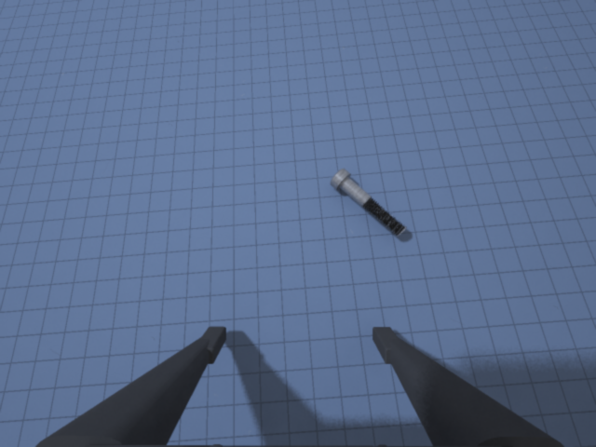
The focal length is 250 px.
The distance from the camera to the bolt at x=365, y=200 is fourteen centimetres.
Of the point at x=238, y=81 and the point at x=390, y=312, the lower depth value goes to the point at x=390, y=312.
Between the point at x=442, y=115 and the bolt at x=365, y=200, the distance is nine centimetres.
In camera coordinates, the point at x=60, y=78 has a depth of nineteen centimetres.
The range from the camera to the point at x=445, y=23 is nineteen centimetres.
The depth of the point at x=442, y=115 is seventeen centimetres.
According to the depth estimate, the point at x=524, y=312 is thirteen centimetres from the camera.
